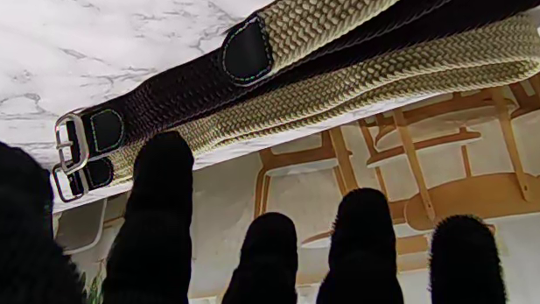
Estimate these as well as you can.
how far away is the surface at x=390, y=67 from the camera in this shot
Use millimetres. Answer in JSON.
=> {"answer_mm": 295}
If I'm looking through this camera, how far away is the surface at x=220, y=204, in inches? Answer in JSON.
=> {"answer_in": 32.2}
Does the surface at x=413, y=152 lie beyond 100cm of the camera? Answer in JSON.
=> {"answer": false}
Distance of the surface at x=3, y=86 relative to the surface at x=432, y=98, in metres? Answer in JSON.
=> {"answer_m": 0.564}
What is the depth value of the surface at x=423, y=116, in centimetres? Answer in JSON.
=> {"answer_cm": 68.8}
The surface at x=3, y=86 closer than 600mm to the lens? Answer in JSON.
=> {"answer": true}
